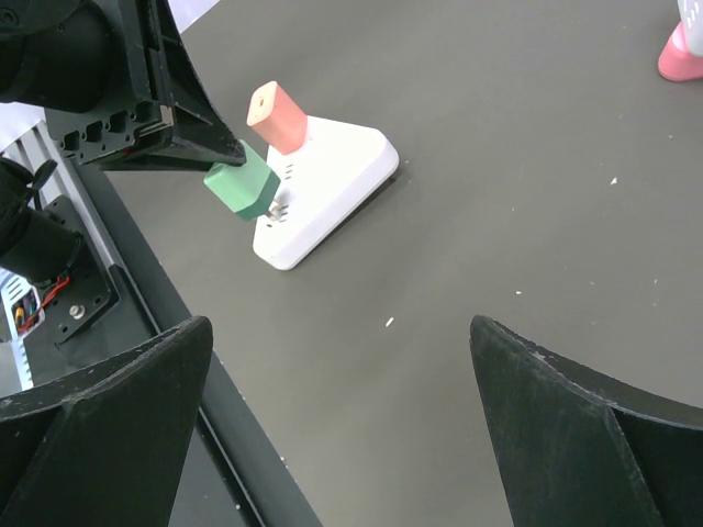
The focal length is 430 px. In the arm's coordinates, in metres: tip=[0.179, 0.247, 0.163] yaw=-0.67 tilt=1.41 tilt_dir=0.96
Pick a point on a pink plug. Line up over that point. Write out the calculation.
Pink plug: at (275, 118)
Spot straight below the gripper: (419, 413)
Error right in the image ≈ -0.084 m
Error up in the image ≈ 0.217 m
Image right, in the arm's axes = (cos(yaw), sin(yaw)) = (cos(-0.67), sin(-0.67)) = (0.784, -0.621)
Image up, in the arm's axes = (-sin(yaw), cos(yaw)) = (0.621, 0.784)
Move = error right × image right + error up × image up = -0.084 × (0.784, -0.621) + 0.217 × (0.621, 0.784) = (0.069, 0.222) m
Target = tip + move = (0.179, 0.247) + (0.069, 0.222) = (0.248, 0.469) m
Length of the move = √(0.069² + 0.222²) = 0.232 m
Lined up before moving (within 0.02 m)? 0.232 ≥ 0.02, so no
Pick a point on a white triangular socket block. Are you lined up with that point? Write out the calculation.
White triangular socket block: at (345, 159)
Spot straight below the gripper: (419, 413)
Error right in the image ≈ -0.034 m
Error up in the image ≈ 0.180 m
Image right, in the arm's axes = (cos(yaw), sin(yaw)) = (cos(-0.67), sin(-0.67)) = (0.784, -0.621)
Image up, in the arm's axes = (-sin(yaw), cos(yaw)) = (0.621, 0.784)
Move = error right × image right + error up × image up = -0.034 × (0.784, -0.621) + 0.180 × (0.621, 0.784) = (0.085, 0.162) m
Target = tip + move = (0.179, 0.247) + (0.085, 0.162) = (0.264, 0.409) m
Length of the move = √(0.085² + 0.162²) = 0.183 m
Lined up (within 0.02 m)? 0.183 ≥ 0.02, so no
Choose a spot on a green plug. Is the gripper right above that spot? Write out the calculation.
Green plug: at (245, 187)
Spot straight below the gripper: (419, 413)
Error right in the image ≈ -0.097 m
Error up in the image ≈ 0.143 m
Image right, in the arm's axes = (cos(yaw), sin(yaw)) = (cos(-0.67), sin(-0.67)) = (0.784, -0.621)
Image up, in the arm's axes = (-sin(yaw), cos(yaw)) = (0.621, 0.784)
Move = error right × image right + error up × image up = -0.097 × (0.784, -0.621) + 0.143 × (0.621, 0.784) = (0.013, 0.172) m
Target = tip + move = (0.179, 0.247) + (0.013, 0.172) = (0.192, 0.419) m
Length of the move = √(0.013² + 0.172²) = 0.172 m
Lined up (within 0.02 m)? 0.172 ≥ 0.02, so no
